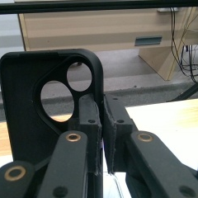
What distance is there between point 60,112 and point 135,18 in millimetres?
864

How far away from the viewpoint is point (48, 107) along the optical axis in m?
1.348

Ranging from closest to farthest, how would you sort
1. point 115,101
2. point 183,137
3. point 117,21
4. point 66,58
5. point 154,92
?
point 115,101
point 66,58
point 183,137
point 117,21
point 154,92

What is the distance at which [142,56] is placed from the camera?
2044mm

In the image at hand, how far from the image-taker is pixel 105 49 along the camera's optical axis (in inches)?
54.54

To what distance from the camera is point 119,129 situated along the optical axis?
0.079 m

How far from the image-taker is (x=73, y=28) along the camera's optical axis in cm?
121.9

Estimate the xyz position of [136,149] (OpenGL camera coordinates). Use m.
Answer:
(0.013, -0.018, -0.066)

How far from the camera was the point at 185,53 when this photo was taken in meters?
1.666

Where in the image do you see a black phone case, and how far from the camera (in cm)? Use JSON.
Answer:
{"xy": [24, 107], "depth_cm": 14.5}

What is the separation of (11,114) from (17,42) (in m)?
1.152

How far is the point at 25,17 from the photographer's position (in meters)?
1.089

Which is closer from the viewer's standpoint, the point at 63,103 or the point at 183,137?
the point at 183,137

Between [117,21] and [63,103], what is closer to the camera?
[117,21]

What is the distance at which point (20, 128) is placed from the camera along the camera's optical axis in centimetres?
15.2

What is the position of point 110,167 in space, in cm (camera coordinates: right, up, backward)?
(0.5, -3.3, -8.5)

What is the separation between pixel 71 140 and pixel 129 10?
1.344m

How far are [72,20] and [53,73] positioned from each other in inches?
46.23
